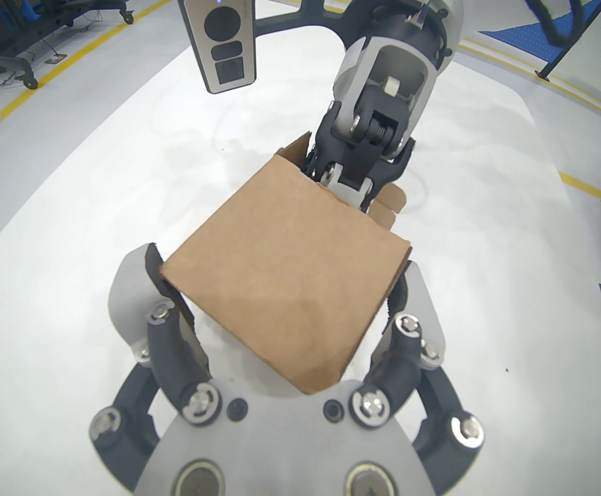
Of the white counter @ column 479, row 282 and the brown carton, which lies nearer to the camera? brown carton
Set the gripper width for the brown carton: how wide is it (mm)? 84
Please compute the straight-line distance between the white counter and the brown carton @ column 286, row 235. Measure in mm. 207
